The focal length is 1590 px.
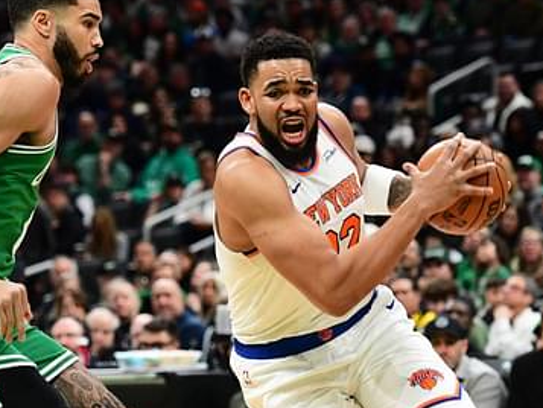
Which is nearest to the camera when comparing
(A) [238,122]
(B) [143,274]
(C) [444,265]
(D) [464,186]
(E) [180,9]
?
(D) [464,186]

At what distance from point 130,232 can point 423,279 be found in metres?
5.41

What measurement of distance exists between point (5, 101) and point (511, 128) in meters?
9.99

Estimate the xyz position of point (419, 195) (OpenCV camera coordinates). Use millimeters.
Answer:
(462, -26, 5000)

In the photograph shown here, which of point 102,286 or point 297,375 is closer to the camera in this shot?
point 297,375

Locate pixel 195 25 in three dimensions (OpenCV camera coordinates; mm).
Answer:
(-954, -2244, 19927)

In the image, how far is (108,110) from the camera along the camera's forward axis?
62.8ft

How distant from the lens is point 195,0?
20.1m

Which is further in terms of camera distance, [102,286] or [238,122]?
[238,122]

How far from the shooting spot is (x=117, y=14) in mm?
21143

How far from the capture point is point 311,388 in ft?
18.4

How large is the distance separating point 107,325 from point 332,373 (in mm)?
6183

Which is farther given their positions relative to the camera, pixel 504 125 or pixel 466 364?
pixel 504 125

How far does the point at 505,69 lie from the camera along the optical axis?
1666 cm

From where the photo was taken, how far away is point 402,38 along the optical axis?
17328mm

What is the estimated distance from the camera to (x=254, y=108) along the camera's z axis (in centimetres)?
561

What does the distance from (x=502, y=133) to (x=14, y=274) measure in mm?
6561

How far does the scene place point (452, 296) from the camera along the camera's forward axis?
10774 mm

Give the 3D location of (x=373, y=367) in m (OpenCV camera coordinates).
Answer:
(0.36, 0.57, 5.60)

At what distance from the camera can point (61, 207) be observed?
50.6 feet

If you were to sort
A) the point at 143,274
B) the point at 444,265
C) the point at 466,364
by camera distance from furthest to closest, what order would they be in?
the point at 143,274 > the point at 444,265 > the point at 466,364

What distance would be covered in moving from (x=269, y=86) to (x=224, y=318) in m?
4.82

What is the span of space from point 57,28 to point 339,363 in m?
1.52
